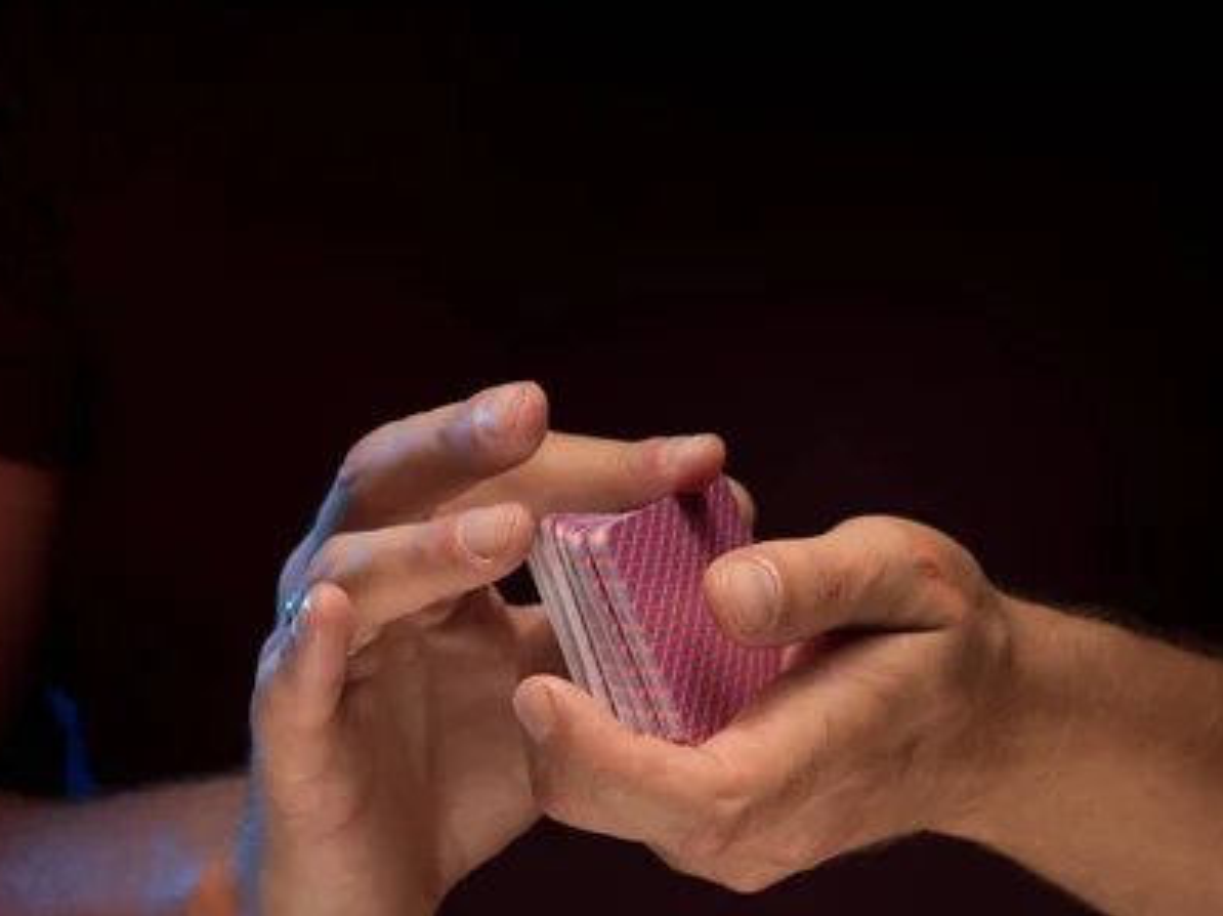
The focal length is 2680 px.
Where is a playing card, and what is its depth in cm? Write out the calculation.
Location: (649, 613)
Endpoints: (603, 517), (711, 736)
Size in the image = sqrt((711 - 603)**2 + (736 - 517)**2) = 244 px
Actual size ~ 7.3 cm
Distance = focal length * actual size / size in the image = 2680 * 7.3 / 244 = 80.2 cm
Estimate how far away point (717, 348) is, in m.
1.067
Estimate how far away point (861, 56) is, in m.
1.072
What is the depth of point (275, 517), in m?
1.067
